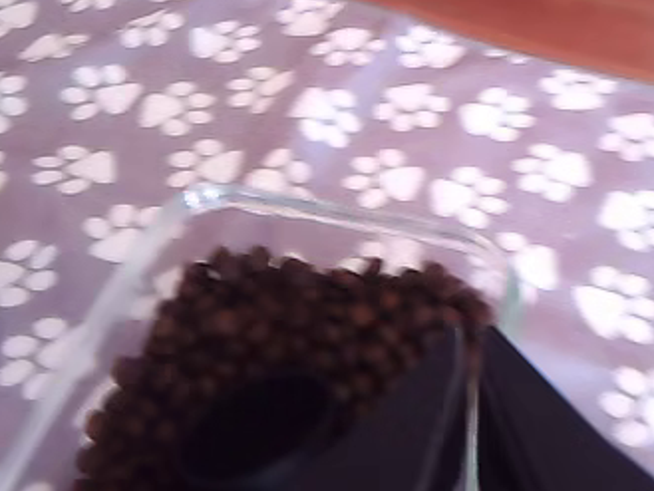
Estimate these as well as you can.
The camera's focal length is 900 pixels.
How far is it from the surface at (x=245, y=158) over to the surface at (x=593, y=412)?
179 mm
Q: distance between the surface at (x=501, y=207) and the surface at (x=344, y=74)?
102 mm
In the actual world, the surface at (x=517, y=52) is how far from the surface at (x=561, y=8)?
46 mm
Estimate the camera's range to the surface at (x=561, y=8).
450 mm
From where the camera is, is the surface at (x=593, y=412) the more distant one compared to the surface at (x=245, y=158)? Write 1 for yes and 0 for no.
0
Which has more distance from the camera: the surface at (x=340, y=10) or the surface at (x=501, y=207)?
The surface at (x=340, y=10)
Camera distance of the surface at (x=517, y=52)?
427 mm
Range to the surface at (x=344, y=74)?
412 mm
